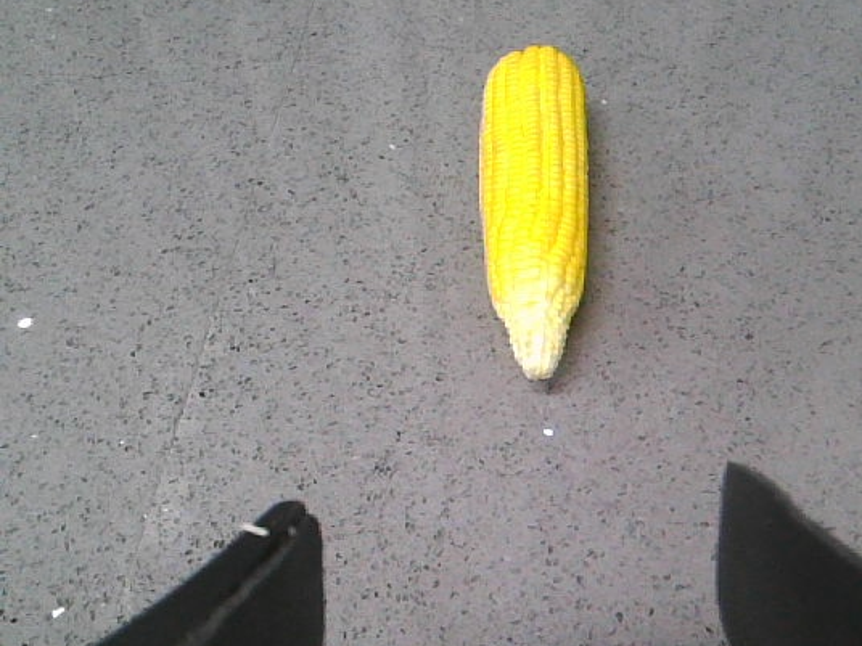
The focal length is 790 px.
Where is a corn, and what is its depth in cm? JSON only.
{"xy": [534, 195], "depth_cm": 33.7}
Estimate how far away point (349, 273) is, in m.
0.37
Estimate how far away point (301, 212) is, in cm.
38.8
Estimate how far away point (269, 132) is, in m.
0.42
